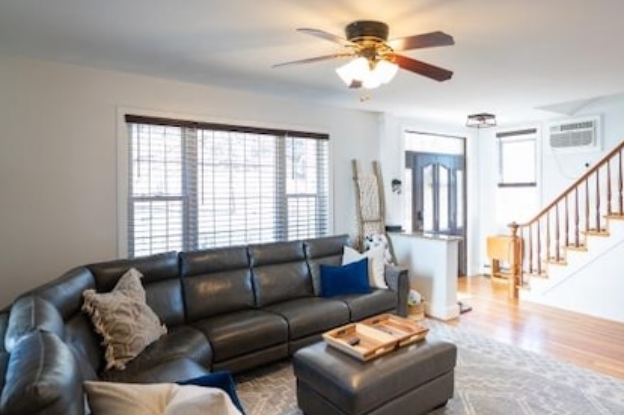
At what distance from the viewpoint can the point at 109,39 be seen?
2.86 metres

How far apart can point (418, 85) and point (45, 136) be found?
3.32 m

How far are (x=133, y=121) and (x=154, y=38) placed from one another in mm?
1179

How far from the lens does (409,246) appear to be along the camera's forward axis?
4.97m

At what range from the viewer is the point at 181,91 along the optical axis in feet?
13.0

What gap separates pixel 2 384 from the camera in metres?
1.43

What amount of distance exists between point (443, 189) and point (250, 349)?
4.32 metres

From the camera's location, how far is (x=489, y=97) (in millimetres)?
4274

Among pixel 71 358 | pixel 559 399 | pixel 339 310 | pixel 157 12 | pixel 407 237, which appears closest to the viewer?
pixel 71 358

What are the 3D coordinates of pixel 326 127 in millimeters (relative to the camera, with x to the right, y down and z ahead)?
(203, -1013, 4928)

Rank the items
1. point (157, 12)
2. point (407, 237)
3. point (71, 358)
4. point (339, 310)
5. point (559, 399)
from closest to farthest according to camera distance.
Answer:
1. point (71, 358)
2. point (157, 12)
3. point (559, 399)
4. point (339, 310)
5. point (407, 237)

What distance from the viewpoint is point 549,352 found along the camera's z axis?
11.7ft

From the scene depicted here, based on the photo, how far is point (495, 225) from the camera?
6.51 metres

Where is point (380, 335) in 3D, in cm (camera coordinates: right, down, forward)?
(48, 86, 270)

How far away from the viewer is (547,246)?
16.8ft

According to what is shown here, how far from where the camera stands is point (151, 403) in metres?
1.45

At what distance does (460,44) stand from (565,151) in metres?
3.79

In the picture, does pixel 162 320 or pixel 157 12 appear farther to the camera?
pixel 162 320

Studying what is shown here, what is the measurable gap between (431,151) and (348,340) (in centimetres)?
426

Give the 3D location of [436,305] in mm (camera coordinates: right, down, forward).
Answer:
(1477, 1138, 4587)

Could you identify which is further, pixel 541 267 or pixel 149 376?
pixel 541 267

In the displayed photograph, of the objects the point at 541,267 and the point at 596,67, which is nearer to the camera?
the point at 596,67

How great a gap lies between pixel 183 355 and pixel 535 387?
259 centimetres
